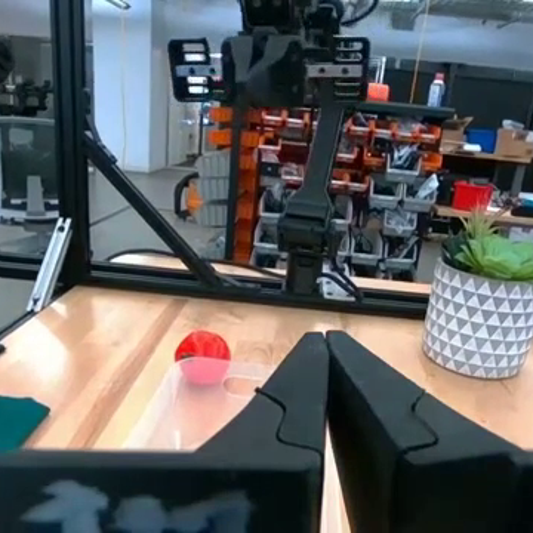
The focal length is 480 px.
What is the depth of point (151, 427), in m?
0.44
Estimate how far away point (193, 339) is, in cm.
51.1
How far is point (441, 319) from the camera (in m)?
0.60
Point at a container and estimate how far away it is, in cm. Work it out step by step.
Location: (467, 190)
Edges: (453, 196), (490, 196)
Span in pixels = 490 - 453 = 37 px
Physical span ~ 17.4 cm
Depth = focal length * physical span / span in pixels = 480 * 17.4 / 37 = 225.7 cm
